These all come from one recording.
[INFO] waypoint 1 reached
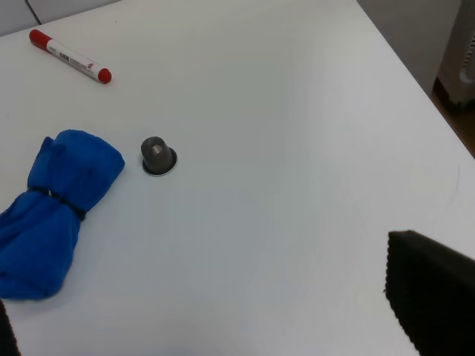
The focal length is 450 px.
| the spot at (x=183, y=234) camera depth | 434 millimeters |
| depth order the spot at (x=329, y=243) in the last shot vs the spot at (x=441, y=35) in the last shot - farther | the spot at (x=441, y=35) in the last shot |
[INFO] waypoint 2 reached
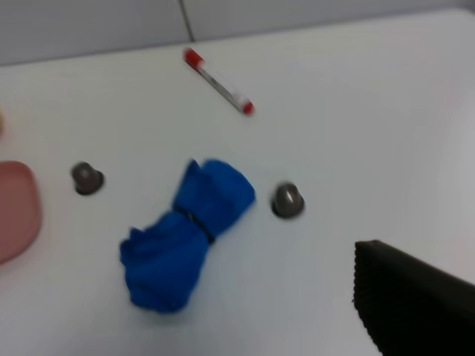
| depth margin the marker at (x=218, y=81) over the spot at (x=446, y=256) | 177 millimeters |
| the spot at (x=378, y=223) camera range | 466 millimeters |
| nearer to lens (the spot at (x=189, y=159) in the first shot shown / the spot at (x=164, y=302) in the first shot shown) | the spot at (x=164, y=302) in the first shot shown |
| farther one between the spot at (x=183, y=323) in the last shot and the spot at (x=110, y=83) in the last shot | the spot at (x=110, y=83) in the last shot |
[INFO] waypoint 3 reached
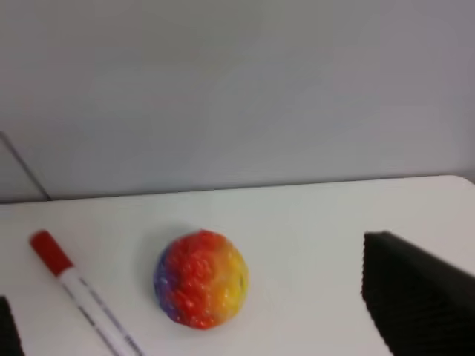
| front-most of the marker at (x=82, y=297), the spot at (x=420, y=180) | the marker at (x=82, y=297) |
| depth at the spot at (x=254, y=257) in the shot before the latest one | 462 millimeters |
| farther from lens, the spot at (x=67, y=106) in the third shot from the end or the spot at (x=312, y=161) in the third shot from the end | the spot at (x=67, y=106) in the third shot from the end |
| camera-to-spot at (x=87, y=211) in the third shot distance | 402 millimeters |
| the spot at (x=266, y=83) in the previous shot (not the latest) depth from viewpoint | 620 millimeters |
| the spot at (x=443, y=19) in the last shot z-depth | 290 millimeters |
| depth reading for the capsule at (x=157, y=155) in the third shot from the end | 472 millimeters |
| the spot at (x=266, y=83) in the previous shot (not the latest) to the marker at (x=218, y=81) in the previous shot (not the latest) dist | 65 millimeters |
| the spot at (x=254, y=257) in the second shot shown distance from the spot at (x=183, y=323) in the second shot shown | 94 millimeters |
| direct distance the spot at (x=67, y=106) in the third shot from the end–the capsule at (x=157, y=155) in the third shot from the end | 162 millimeters |
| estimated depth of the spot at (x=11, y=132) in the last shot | 337 millimeters |
